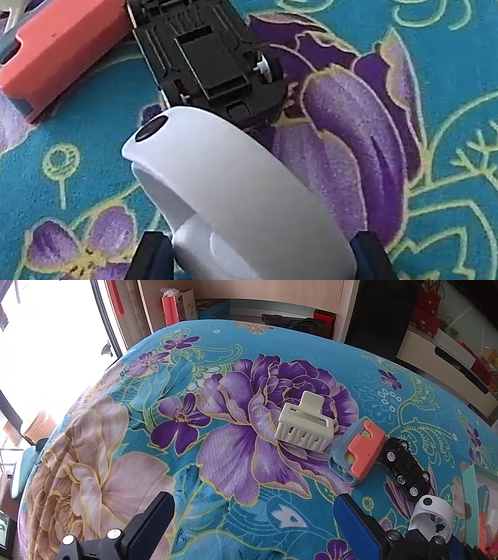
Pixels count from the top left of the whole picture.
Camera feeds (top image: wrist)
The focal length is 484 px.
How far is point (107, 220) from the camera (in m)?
0.140
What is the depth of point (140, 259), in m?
0.102
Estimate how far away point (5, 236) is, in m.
0.138
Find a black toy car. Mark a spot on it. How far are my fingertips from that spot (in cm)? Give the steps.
Where the fingertips would meet: at (259, 253), depth ≈ 12.9 cm
Black toy car: at (207, 52), depth ≈ 14.4 cm
Ahead = object depth − fingertip depth = 14.4 − 12.9 = 1.5 cm
Right of the fingertips ≈ -1.6 cm
Down from the fingertips ≈ -5.7 cm
Distance = √(ahead² + right² + down²) = √(1.5² + (-1.6)² + (-5.7)²) = 6.1 cm
